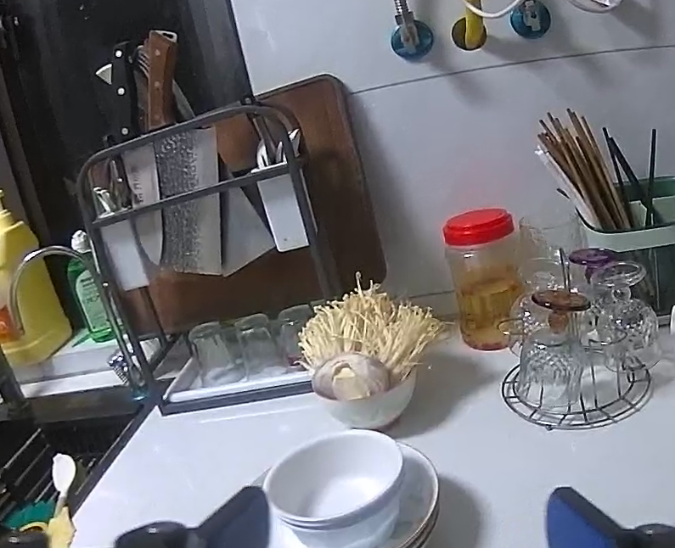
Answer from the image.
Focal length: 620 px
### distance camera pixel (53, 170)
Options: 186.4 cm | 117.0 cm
117.0 cm

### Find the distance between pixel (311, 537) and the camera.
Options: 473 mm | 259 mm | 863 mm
473 mm

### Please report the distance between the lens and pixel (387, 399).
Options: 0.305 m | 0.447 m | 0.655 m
0.655 m

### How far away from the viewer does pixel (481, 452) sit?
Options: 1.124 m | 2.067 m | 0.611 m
0.611 m

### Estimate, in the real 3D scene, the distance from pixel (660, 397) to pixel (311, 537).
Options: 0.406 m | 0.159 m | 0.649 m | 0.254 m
0.406 m

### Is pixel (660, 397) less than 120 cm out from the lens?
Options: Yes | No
Yes

